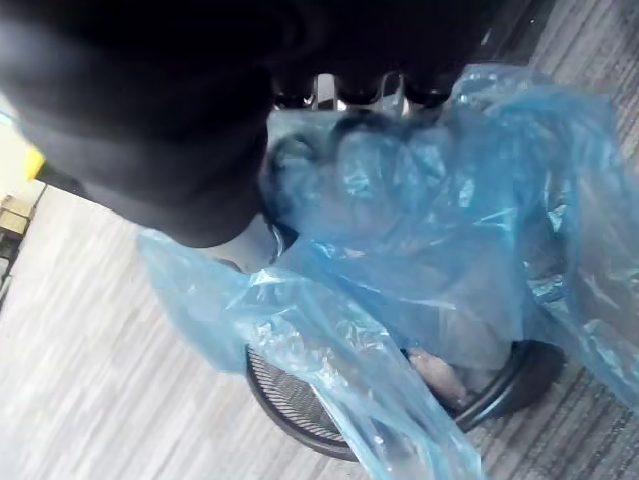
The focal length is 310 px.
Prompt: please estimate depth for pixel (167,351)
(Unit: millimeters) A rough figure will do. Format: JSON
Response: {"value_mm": 888}

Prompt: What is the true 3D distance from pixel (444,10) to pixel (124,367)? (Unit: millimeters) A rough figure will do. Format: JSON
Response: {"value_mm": 1278}

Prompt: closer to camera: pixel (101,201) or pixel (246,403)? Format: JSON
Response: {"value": "pixel (101,201)"}

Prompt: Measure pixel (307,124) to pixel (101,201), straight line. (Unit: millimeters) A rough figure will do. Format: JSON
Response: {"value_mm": 53}

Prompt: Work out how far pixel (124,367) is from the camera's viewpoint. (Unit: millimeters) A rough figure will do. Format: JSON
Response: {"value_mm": 1015}

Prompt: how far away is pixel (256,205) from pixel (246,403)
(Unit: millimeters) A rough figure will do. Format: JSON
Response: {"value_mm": 641}

